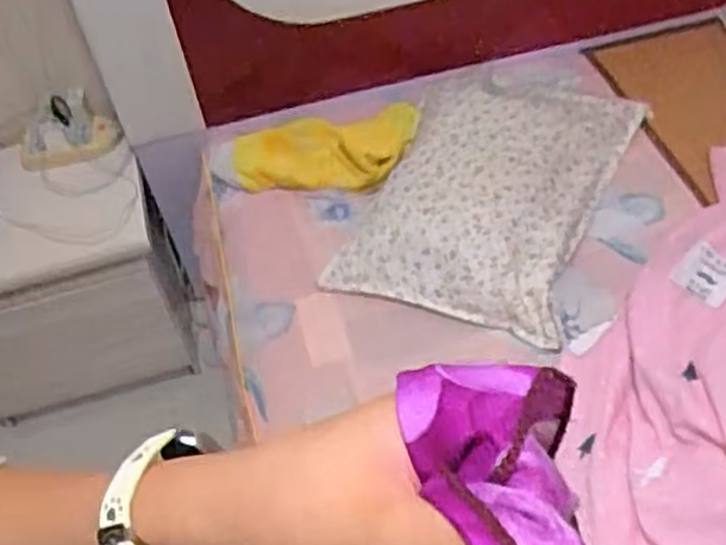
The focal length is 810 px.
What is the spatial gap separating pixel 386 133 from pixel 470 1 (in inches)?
10.25

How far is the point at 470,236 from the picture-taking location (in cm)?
112.8

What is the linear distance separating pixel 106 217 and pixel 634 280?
870 millimetres

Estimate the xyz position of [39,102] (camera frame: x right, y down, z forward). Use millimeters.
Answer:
(-588, -309, 1472)

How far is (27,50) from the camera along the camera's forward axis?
1.418 m

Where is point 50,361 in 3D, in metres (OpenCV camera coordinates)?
(-0.552, 0.157, 1.428)

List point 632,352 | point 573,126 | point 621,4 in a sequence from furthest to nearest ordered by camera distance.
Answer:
point 621,4
point 573,126
point 632,352

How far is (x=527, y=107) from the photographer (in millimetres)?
1272

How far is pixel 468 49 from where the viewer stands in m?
1.425

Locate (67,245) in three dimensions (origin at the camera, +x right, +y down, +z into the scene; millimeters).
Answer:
(-502, -45, 1372)

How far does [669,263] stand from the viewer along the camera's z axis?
109.4 cm

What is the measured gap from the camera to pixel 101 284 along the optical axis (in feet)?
4.452

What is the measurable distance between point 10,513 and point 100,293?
109.0 cm

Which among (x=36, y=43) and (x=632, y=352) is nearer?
(x=632, y=352)

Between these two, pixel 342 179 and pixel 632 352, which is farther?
pixel 342 179

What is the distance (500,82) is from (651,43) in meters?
0.311

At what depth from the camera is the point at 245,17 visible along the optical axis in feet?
4.459

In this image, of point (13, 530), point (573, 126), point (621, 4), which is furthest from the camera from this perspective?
point (621, 4)

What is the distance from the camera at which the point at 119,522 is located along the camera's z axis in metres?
0.272

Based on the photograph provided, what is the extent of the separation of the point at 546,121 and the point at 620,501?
58.8 centimetres

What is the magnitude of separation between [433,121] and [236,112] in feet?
1.883

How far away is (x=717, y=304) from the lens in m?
1.042

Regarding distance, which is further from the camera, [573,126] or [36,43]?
[36,43]
